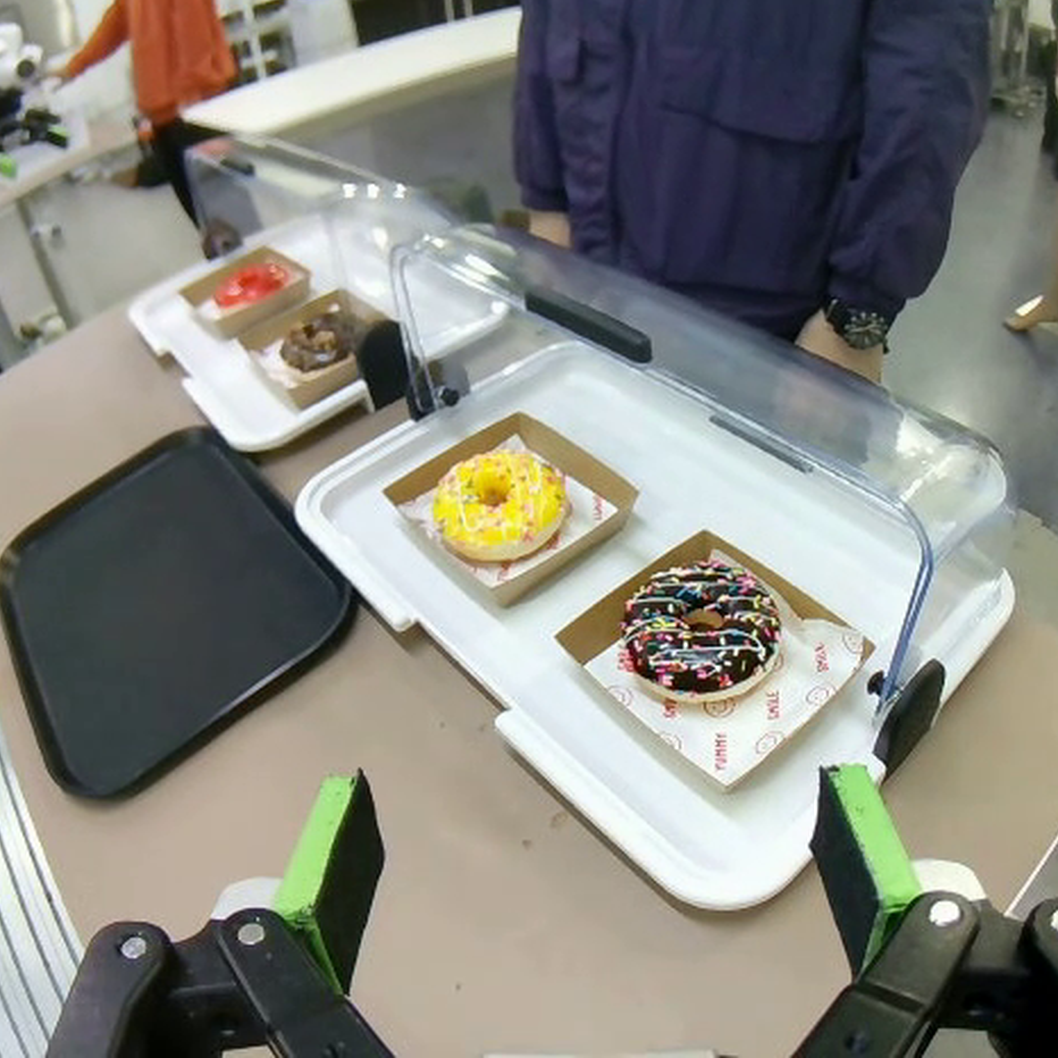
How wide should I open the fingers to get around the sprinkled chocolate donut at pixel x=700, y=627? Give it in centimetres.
about 9.1 cm
